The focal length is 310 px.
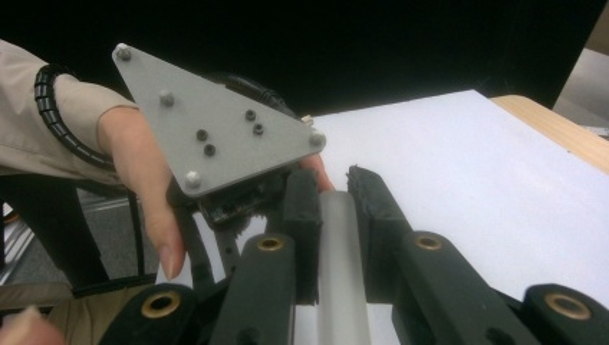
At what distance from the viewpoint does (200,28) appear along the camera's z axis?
82.9 centimetres

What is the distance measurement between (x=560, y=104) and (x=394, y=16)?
51.43 inches

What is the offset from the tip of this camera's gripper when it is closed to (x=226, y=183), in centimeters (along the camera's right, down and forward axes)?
(-4.1, -0.4, 1.7)

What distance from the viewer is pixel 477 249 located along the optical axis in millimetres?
289

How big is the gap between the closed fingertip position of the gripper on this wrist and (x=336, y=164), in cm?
29.1

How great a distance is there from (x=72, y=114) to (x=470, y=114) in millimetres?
488

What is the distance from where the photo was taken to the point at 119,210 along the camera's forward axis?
1.458 metres

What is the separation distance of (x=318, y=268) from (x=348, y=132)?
39.0 centimetres

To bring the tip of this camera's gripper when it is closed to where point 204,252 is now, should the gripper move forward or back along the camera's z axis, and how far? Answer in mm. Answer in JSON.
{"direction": "forward", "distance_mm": 52}

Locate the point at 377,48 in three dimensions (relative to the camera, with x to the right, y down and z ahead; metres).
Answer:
(0.267, -0.461, 1.137)

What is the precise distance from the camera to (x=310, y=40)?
101.8 cm

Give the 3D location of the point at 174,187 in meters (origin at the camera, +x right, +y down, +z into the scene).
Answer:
(-0.070, 0.007, 0.169)

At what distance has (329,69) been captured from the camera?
3.603 feet

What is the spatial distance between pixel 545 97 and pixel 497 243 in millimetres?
1263

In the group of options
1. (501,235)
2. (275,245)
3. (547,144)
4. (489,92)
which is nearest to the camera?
(275,245)

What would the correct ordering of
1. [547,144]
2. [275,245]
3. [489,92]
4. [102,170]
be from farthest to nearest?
[489,92], [547,144], [102,170], [275,245]

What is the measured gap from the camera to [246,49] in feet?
3.041

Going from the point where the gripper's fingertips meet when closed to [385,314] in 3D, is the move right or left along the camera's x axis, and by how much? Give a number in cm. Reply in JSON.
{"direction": "right", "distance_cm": 5.6}

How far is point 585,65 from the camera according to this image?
207.4 cm

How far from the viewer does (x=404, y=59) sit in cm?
121.1

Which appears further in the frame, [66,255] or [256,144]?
[66,255]

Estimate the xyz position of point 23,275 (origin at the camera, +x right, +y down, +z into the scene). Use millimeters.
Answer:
(-1108, 399, 1225)

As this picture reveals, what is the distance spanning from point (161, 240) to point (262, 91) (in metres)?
0.092

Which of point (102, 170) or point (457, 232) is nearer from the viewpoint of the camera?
point (102, 170)

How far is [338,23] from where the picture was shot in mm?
1033

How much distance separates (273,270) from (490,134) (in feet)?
1.491

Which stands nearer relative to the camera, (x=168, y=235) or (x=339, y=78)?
(x=168, y=235)
